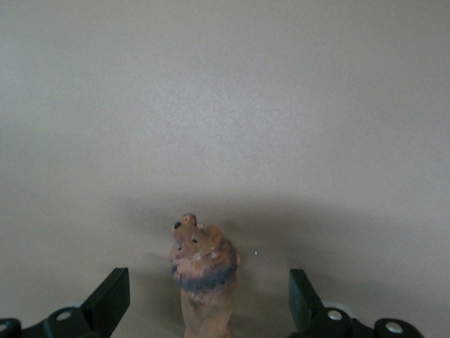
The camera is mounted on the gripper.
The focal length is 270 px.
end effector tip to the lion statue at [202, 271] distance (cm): 3.4
